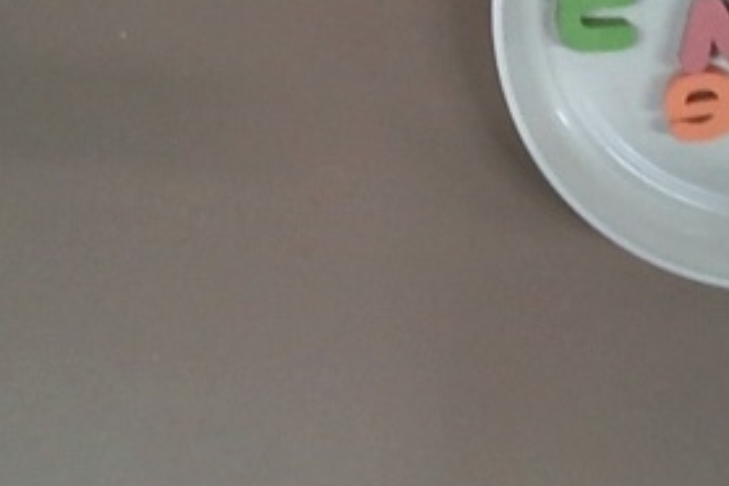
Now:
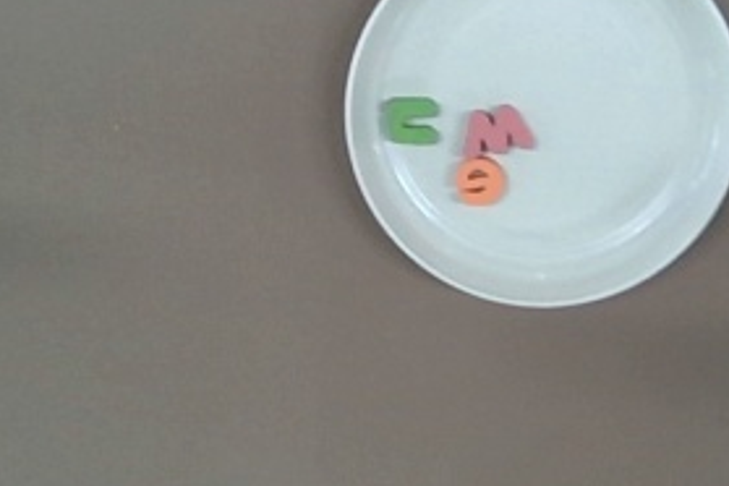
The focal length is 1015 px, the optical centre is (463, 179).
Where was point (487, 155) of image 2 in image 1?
[718, 65]
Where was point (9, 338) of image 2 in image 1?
[14, 327]
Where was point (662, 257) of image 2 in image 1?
out of view
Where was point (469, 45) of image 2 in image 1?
out of view
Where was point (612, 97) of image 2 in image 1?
out of view
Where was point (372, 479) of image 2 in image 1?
out of view
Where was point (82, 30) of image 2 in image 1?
out of view
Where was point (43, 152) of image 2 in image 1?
[19, 76]
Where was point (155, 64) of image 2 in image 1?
out of view
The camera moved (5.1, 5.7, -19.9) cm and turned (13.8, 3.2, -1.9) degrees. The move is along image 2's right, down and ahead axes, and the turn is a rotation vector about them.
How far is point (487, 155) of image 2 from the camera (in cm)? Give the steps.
Match in image 1: (718, 65)
Lens distortion: small
Corrected for the turn = (718, 65) rotated by (-13.8, -3.2, 1.9) degrees = (658, 318)
Disparity in x = 658 − 487 = 171 px
Pixels from centre = 658 − 463 = 195 px
Depth = (focal length × move right − pixels from centre × move ahead) ÷ disparity = (1015 × 5.1 − 195 × (-19.9)) ÷ 171 = (5176.5 − (-3880.5)) ÷ 171 = 9057 ÷ 171 = 53.0 cm
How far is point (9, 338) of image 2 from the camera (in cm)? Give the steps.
Match in image 1: (14, 327)
Lens distortion: small
Corrected for the turn = (14, 327) rotated by (-13.8, -3.2, 1.9) degrees = (-98, 581)
Disparity in y = 581 − 338 = 243 px
Pixels from centre = 581 − 179 = 402 px
Depth = (focal length × move down − pixels from centre × move ahead) ÷ disparity = (1015 × 5.7 − 402 × (-19.9)) ÷ 243 = (5785.5 − (-7999.8)) ÷ 243 = 13785.3 ÷ 243 = 56.7 cm
